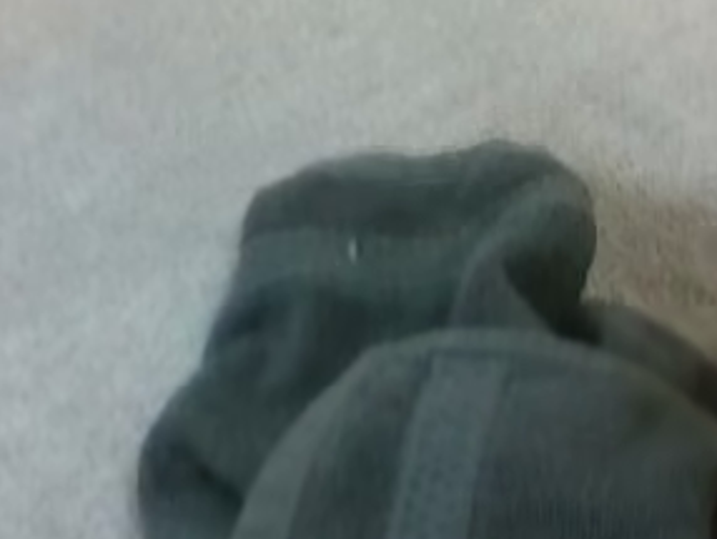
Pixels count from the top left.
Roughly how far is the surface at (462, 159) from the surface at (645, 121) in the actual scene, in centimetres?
8.5 cm
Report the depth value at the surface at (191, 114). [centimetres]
56.4 cm
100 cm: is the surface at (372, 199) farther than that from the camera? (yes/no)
no
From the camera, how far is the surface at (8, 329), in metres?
0.497 m
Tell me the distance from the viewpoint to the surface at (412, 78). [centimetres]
58.3 cm
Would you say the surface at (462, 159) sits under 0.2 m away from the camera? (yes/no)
no
